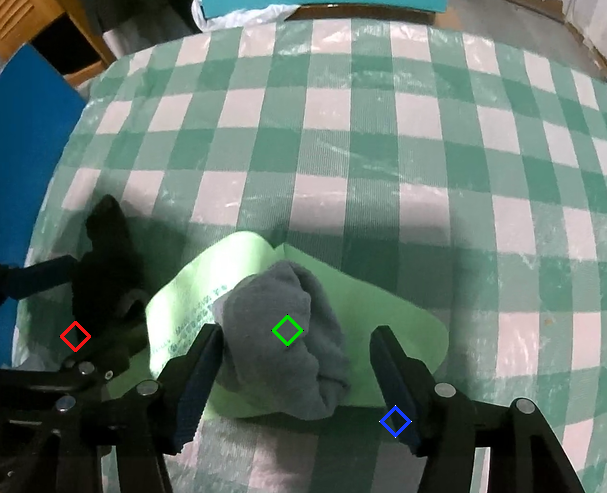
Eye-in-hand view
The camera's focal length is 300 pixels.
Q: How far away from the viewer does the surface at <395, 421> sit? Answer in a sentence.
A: Measured from the camera, the surface at <395, 421> is 7.8 cm away.
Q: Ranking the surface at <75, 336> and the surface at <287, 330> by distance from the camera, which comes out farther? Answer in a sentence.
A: Between the surface at <287, 330> and the surface at <75, 336>, the one that lies farther from the camera is the surface at <75, 336>.
